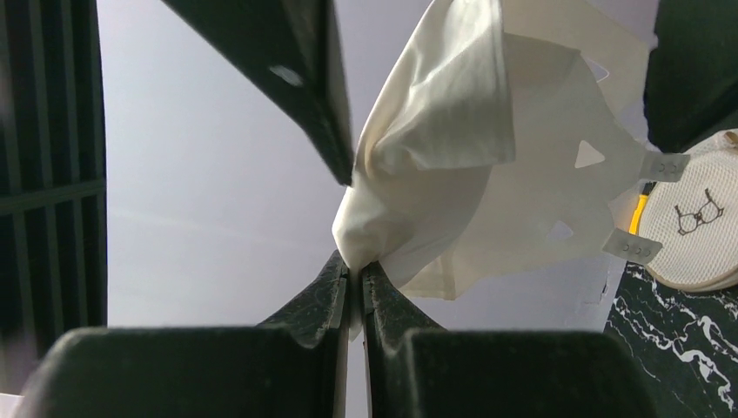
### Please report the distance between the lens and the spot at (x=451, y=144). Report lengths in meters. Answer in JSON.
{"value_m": 0.112}

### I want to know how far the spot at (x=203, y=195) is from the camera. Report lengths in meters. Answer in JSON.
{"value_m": 0.701}

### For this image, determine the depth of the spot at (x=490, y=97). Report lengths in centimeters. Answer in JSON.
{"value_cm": 10.4}

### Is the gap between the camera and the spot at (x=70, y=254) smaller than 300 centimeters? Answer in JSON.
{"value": true}

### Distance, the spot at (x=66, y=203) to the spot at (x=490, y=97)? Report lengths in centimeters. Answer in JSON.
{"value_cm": 252.6}

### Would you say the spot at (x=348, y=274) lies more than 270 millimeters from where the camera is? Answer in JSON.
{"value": false}

